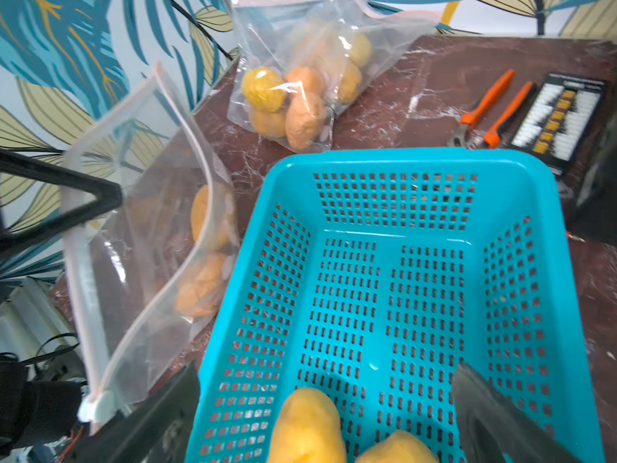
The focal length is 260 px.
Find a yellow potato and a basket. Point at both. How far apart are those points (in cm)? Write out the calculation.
Yellow potato: pixel (305, 439), depth ≈ 21.1 cm
Basket: pixel (403, 267), depth ≈ 31.0 cm
Gap across the image ≈ 16.0 cm
Depth gap = 31.0 - 21.1 = 9.9 cm
Distance = √(gap across the image² + depth gap²) = √(16.0² + 9.9²) = 18.8 cm
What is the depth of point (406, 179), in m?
0.267
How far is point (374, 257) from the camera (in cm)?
32.5
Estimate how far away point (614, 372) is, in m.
0.223
